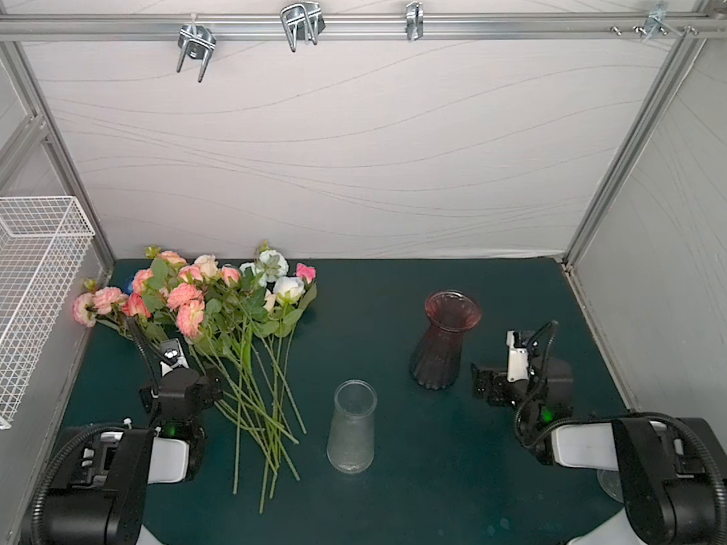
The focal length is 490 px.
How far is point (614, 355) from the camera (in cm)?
112.0
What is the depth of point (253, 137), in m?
1.01
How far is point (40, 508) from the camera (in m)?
0.44
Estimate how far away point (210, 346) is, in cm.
100.0
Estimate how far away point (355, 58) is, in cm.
89.5
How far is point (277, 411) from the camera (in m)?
0.97
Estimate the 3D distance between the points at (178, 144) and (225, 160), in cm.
10.3
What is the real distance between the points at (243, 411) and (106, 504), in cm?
48.6
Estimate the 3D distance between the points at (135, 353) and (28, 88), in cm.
58.7
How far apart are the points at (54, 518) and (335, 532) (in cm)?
50.8
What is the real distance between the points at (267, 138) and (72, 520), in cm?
78.7
